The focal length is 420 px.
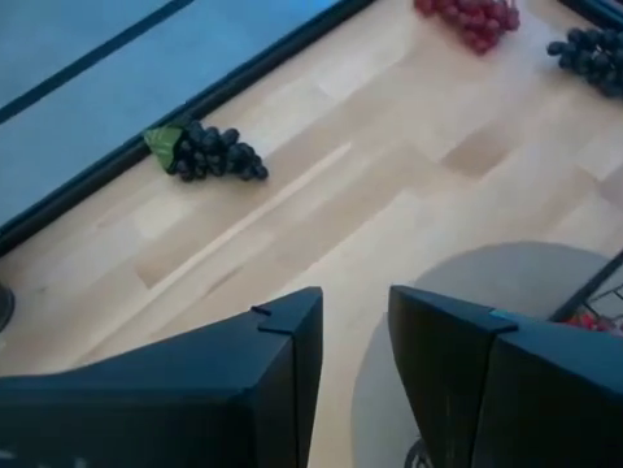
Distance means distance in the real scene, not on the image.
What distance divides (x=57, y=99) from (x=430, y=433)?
1.984 metres

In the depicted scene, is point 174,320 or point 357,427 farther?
point 174,320

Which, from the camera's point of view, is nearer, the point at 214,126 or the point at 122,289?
the point at 122,289

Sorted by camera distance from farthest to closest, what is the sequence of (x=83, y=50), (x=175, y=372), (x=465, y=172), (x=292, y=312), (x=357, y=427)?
(x=83, y=50), (x=465, y=172), (x=357, y=427), (x=292, y=312), (x=175, y=372)

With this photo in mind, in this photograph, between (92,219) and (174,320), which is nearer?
(174,320)

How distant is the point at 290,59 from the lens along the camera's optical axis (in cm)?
56.5

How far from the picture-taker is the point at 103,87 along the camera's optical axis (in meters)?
1.678

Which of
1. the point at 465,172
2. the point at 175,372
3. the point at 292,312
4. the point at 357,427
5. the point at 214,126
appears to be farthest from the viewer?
the point at 214,126

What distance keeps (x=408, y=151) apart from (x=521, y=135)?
13.7cm

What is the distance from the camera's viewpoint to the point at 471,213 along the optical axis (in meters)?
0.468

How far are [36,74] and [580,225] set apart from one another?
2020mm

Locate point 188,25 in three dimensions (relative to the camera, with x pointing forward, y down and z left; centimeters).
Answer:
(176.9, -87.7, 51.7)

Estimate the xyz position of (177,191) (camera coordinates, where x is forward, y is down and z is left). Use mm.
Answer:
(500, -50, 160)

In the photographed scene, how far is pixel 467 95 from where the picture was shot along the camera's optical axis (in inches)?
20.72

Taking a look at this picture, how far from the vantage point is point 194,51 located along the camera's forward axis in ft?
5.622

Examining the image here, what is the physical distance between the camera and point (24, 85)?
1.713m

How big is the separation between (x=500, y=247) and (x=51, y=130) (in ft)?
5.667

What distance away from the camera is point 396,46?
1.846 ft

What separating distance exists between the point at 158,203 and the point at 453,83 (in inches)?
15.53

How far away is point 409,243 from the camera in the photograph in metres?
0.460

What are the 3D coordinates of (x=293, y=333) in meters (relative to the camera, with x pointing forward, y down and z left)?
(0.063, 0.015, 0.003)

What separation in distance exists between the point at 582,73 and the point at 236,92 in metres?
0.434

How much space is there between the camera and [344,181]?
1.616ft
